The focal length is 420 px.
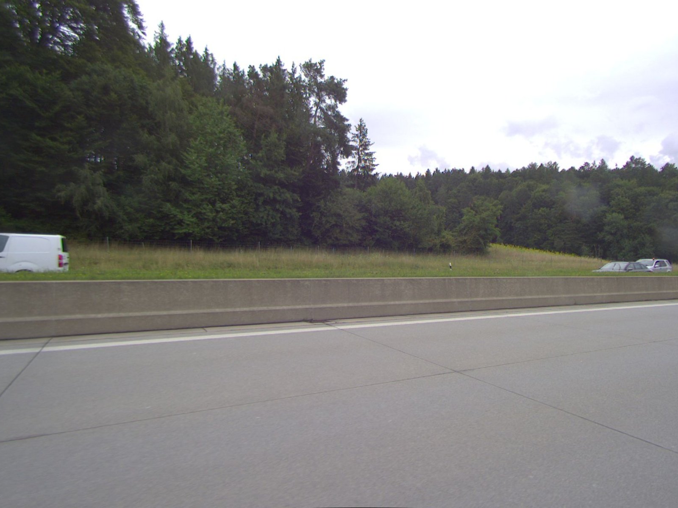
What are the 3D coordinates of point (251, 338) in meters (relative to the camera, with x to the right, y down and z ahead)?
(-1.56, 1.46, 7.68)

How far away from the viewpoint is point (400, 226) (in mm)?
51328

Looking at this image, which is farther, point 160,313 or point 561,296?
point 561,296

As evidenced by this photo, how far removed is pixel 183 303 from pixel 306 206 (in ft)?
127

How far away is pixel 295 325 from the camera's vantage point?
8.78m

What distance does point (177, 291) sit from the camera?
8.86 m

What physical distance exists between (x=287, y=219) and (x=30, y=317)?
3631 centimetres

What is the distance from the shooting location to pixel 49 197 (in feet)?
110

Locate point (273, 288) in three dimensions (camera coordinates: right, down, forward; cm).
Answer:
(-148, 75, 970)

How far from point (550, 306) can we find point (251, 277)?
8.88 metres

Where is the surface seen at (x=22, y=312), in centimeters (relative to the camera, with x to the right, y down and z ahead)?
(-553, 99, 769)

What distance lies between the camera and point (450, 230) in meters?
57.9

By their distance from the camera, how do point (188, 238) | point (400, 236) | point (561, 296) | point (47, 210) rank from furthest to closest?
point (400, 236), point (188, 238), point (47, 210), point (561, 296)

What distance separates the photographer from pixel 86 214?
36.5m

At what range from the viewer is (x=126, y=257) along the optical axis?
15.6m

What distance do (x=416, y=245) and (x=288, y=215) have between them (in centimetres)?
1704

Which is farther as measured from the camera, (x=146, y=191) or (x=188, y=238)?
(x=188, y=238)

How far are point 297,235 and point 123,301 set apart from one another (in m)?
37.9

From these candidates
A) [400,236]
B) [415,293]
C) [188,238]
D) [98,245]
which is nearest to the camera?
[415,293]

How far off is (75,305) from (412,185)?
152ft

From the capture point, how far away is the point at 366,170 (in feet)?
246

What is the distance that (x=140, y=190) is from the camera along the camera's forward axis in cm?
3697

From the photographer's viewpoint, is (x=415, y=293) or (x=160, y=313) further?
(x=415, y=293)
